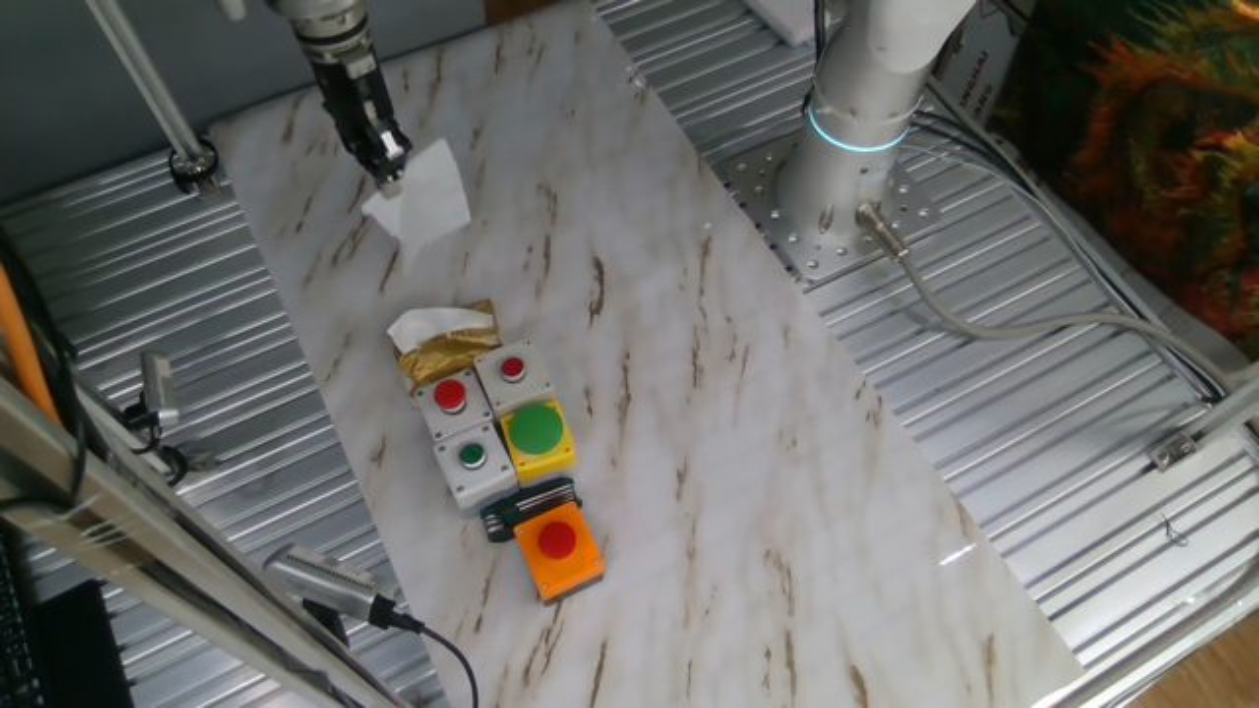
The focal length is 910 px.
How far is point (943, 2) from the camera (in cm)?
90.4
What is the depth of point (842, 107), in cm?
104.5
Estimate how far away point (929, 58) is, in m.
0.984
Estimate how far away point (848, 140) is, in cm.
108.1
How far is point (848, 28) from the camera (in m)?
0.977
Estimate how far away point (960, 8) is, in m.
0.921
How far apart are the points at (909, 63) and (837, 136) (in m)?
0.132
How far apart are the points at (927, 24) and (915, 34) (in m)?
0.014
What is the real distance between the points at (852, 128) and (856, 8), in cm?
15.5
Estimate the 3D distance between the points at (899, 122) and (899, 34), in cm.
15.7
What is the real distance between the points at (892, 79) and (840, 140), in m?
0.109
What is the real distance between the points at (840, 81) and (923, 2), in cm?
14.3
